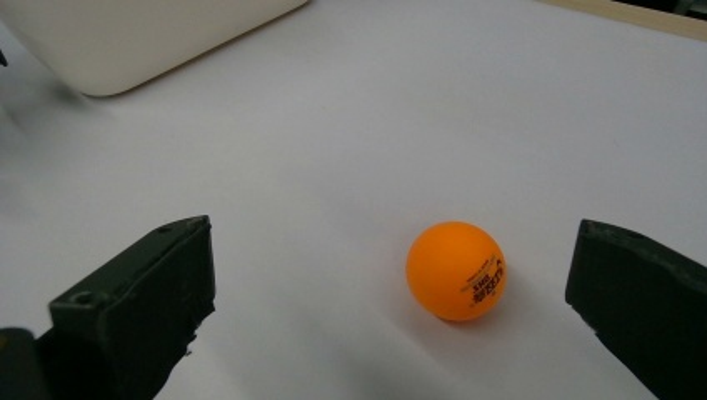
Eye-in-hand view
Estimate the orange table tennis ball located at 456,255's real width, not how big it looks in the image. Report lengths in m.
The breadth of the orange table tennis ball located at 456,255 is about 0.037 m.
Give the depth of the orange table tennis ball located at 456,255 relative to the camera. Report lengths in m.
The distance between the lens and the orange table tennis ball located at 456,255 is 0.135 m.
